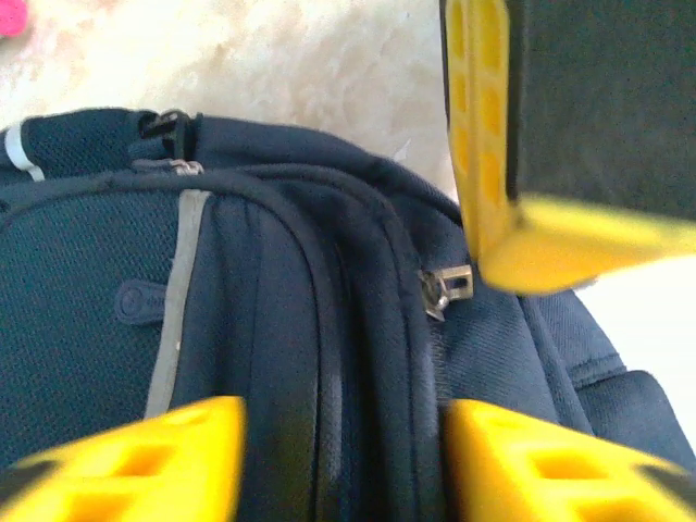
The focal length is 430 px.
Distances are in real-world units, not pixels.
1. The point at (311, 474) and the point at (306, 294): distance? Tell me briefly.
Close to 4 centimetres.
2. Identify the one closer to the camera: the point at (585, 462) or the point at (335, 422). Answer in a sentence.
The point at (585, 462) is nearer.
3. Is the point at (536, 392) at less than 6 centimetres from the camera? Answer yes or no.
no
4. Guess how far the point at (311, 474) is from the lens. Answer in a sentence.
It's roughly 9 centimetres from the lens.
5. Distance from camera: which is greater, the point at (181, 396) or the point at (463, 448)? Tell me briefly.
Looks like the point at (181, 396).
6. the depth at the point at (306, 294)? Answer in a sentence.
That's 11 centimetres.
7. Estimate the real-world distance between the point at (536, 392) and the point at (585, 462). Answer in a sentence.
They're about 5 centimetres apart.
